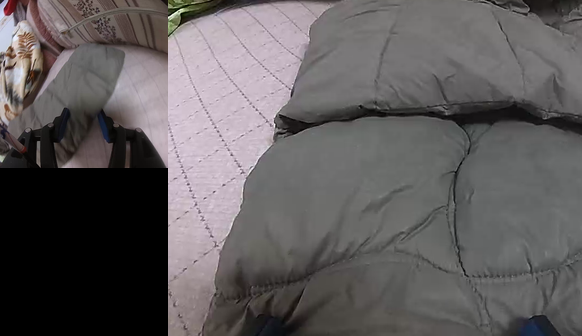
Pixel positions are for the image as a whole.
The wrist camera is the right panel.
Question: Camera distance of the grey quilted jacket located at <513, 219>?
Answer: 112 mm

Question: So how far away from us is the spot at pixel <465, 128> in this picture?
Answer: 157 mm

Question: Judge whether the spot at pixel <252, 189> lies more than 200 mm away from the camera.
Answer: no

